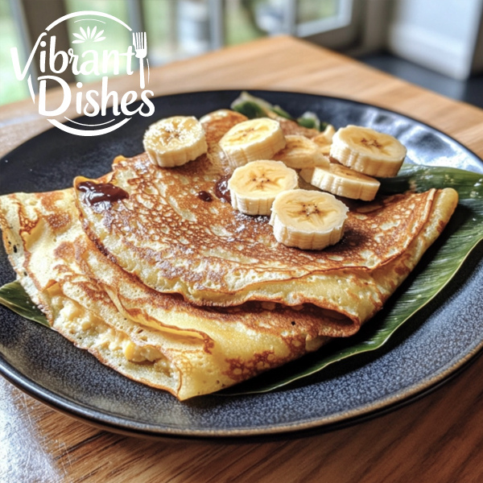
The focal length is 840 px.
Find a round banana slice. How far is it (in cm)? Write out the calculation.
Position in the image: (342, 182)
Opposite edges: (300, 171), (377, 190)
Apparent size = √((377 - 300)² + (190 - 171)²) = 79 px
Actual size ≈ 3.2 cm
Depth = focal length × actual size / apparent size = 840 × 3.2 / 79 = 34.0 cm
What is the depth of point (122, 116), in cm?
40.7
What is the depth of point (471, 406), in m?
0.290
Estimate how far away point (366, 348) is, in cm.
28.8
